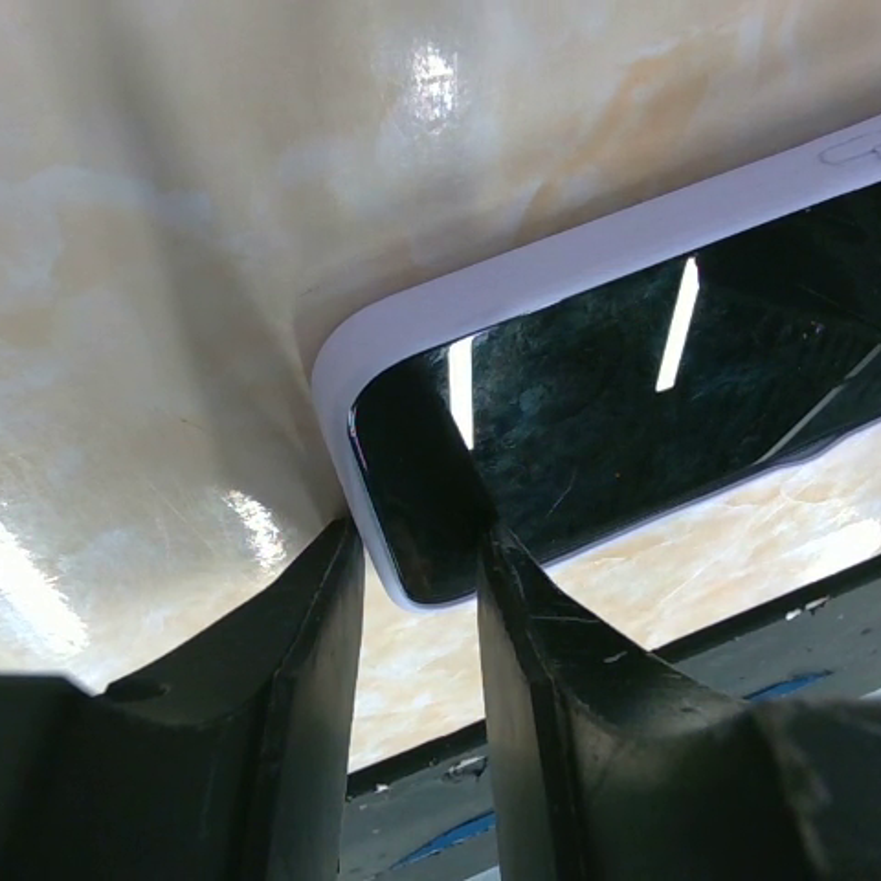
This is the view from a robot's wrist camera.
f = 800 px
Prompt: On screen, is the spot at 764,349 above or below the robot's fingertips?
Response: Above

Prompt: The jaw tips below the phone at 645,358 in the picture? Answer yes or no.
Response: Yes

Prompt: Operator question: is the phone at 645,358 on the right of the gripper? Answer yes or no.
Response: Yes

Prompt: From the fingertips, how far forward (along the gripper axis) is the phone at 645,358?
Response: 1.2 cm

